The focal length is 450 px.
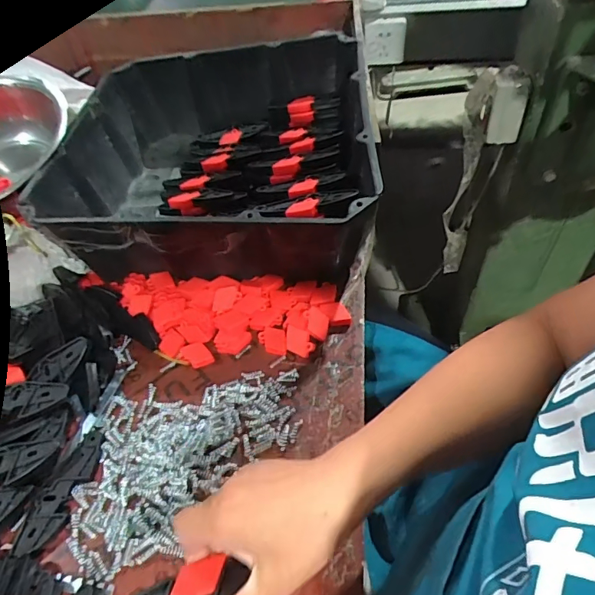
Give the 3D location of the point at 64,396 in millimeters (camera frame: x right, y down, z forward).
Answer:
(-264, 112, 506)

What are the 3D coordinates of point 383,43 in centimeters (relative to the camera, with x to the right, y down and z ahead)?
(18.9, -55.6, 97.9)

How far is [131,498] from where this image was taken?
0.447m

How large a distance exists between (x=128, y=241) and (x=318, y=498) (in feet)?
1.352

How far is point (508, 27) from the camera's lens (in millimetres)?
1002

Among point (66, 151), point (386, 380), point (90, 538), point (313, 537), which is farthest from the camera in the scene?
point (66, 151)

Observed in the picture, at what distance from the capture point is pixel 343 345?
54.8 cm

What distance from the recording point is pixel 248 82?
83.0 centimetres

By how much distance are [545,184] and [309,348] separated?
0.502 meters

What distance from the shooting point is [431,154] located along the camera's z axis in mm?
1826

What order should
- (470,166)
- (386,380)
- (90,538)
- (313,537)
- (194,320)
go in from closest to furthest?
1. (313,537)
2. (90,538)
3. (386,380)
4. (194,320)
5. (470,166)

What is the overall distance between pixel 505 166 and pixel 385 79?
1964mm

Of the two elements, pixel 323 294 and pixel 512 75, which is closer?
pixel 323 294

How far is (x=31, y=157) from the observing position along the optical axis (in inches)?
30.47

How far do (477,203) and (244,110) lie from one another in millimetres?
486

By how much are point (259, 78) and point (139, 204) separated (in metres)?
0.316

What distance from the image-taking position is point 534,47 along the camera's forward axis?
0.708m

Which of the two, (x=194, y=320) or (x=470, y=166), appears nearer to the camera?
(x=194, y=320)

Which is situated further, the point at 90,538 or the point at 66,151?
the point at 66,151

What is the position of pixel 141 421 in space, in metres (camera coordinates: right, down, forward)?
(-0.176, 0.139, 0.504)

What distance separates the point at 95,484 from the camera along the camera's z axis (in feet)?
1.511

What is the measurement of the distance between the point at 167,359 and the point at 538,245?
2.371 ft

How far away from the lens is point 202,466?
46.1 cm
